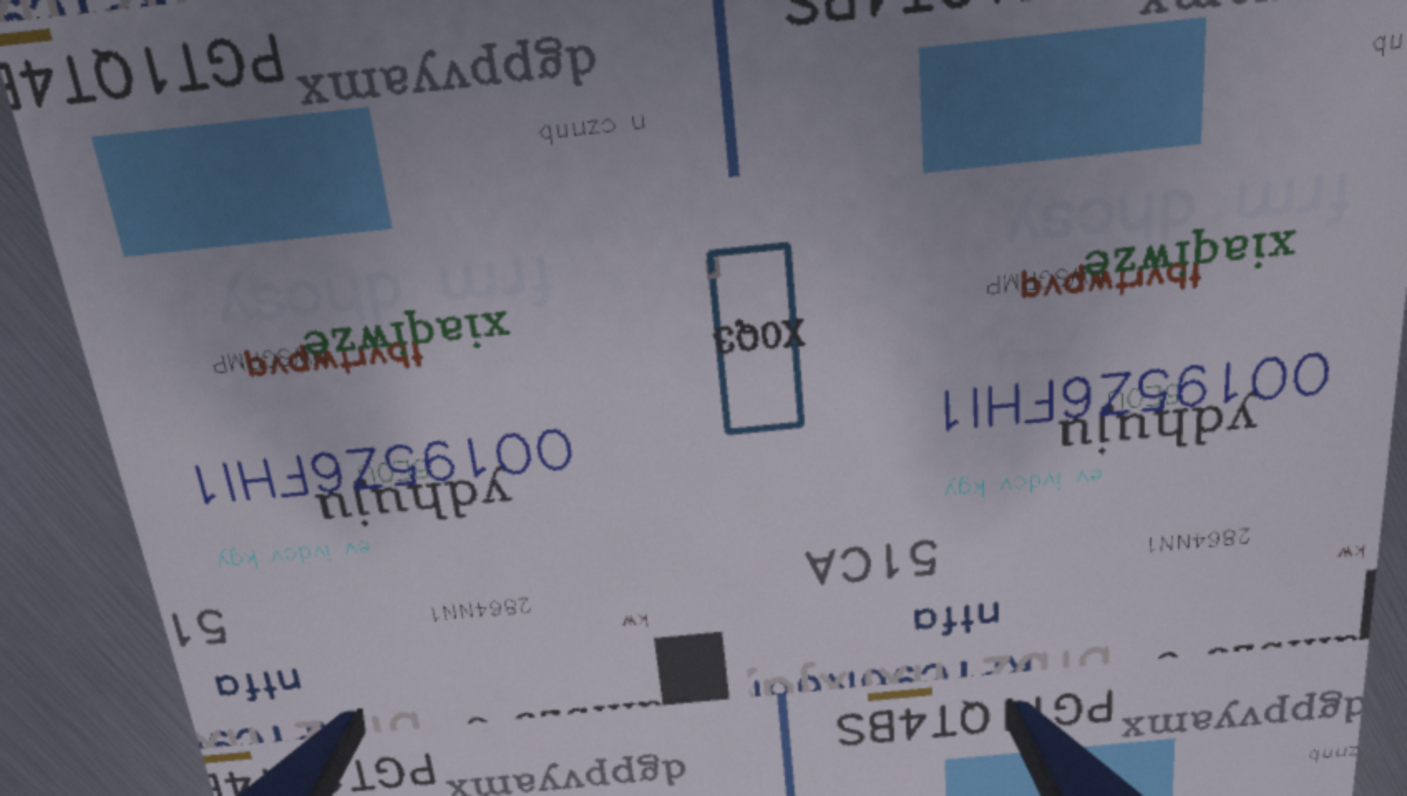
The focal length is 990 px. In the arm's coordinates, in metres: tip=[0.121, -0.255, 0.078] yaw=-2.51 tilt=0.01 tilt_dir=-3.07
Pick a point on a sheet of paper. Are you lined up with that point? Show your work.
Sheet of paper: at (742, 378)
Spot straight below the gripper: (686, 623)
Offset right in the image: about 0.010 m
Offset up in the image: about 0.044 m
Image right, in the arm's axes = (cos(yaw), sin(yaw)) = (cos(-2.51), sin(-2.51)) = (-0.807, -0.590)
Image up, in the arm's axes = (-sin(yaw), cos(yaw)) = (0.590, -0.807)
Move = offset right * image right + offset up * image up = 0.010 * (-0.807, -0.590) + 0.044 * (0.590, -0.807) = (0.018, -0.041) m
Goal = tip + move = (0.121, -0.255) + (0.018, -0.041) = (0.139, -0.296) m
Length of the move = sqrt(0.018^2 + (-0.041)^2) = 0.045 m
Lined up (within 0.02 m)? 0.045 >= 0.02, so no
